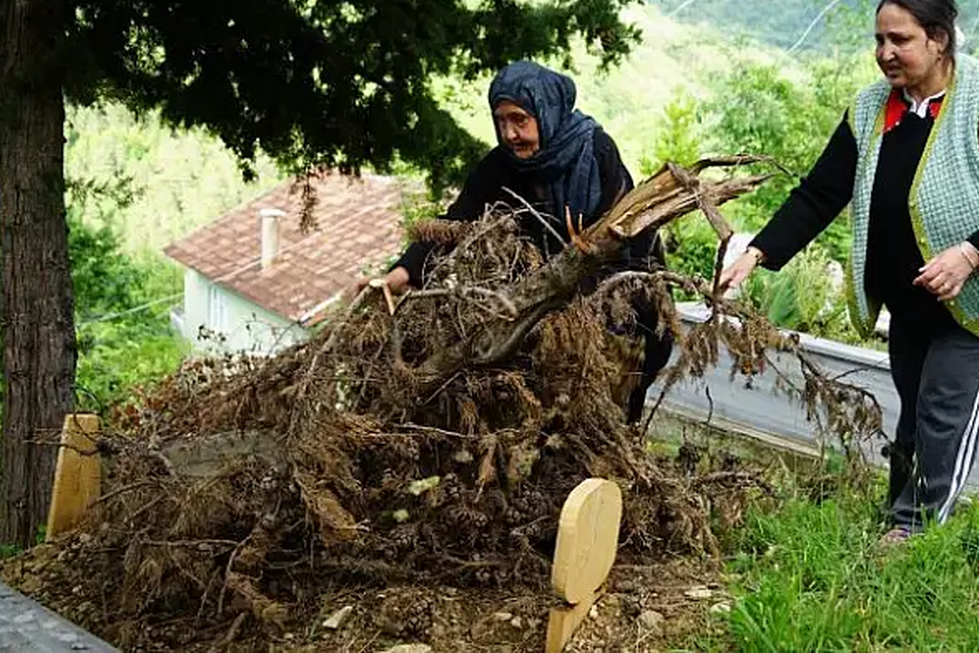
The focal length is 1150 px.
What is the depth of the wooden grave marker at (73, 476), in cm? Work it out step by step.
Edge pixels: (86, 413), (67, 531)
Physical size across the view ≈ 35.7 cm
Size in the image = √((86 − 67)² + (531 − 413)²) = 120 px
Depth = focal length × physical size / size in the image = 1150 × 35.7 / 120 = 342.1 cm
